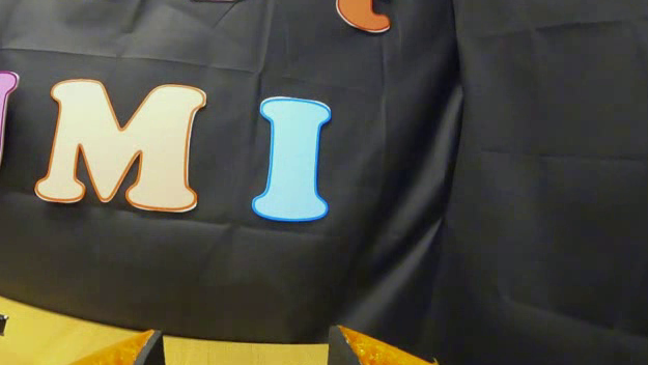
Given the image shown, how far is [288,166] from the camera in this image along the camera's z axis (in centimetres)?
76.5

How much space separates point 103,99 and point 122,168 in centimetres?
19.0

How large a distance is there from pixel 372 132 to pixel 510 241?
480 mm

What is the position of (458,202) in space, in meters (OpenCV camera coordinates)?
(0.395, 0.063, 0.908)

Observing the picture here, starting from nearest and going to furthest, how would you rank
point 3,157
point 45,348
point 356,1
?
point 45,348 → point 3,157 → point 356,1

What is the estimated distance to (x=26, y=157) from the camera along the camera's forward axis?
1.698ft

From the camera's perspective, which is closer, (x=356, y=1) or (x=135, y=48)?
(x=135, y=48)

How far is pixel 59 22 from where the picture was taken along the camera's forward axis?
54.3 cm

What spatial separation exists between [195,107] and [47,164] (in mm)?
378

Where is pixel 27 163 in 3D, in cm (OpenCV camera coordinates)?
(-65.1, -5.4, 51.9)

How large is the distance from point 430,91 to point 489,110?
18.7 centimetres

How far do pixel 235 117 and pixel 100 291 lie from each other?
572 mm

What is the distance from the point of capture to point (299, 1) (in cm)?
79.6

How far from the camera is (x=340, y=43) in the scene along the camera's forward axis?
83.5cm

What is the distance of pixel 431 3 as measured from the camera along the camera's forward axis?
3.148 feet

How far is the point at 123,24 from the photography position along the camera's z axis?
61.9 centimetres

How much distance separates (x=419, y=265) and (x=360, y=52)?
2.275 feet

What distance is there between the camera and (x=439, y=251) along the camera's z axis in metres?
0.93

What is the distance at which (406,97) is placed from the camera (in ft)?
2.89

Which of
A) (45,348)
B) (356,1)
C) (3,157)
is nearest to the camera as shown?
(45,348)

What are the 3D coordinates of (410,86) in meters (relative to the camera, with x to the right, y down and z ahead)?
(0.255, -0.302, 0.889)

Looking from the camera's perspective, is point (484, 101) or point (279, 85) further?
point (484, 101)

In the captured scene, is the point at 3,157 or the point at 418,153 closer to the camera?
the point at 3,157
